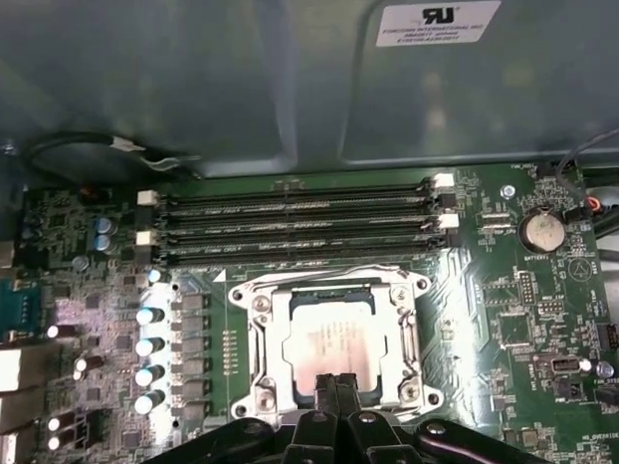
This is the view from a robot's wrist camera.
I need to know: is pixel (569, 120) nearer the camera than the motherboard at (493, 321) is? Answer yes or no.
yes
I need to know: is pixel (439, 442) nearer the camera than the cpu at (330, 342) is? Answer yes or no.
yes
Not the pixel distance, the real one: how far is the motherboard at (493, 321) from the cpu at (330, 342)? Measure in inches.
3.4 inches
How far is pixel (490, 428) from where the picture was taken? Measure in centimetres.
19.2 centimetres
